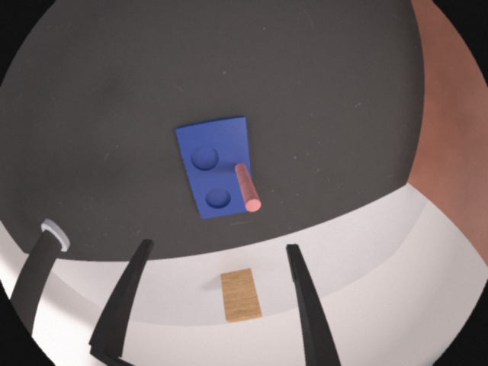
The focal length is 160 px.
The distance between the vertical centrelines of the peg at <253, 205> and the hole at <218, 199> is 0.047 metres.
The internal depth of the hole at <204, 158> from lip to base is 0.006 metres.
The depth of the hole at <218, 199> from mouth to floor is 0.007 metres.
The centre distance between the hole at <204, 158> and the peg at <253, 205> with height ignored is 0.040 metres.
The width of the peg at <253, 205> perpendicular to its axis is 0.012 metres.
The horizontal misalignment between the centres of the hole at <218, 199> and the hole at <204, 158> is 0.054 metres.
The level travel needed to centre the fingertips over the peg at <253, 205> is 0.030 metres.
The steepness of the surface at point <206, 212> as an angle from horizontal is 0°.
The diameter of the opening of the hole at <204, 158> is 0.029 metres.
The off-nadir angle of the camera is 32°.
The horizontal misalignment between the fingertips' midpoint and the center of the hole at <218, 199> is 0.035 metres.
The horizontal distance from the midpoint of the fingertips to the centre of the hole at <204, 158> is 0.020 metres.
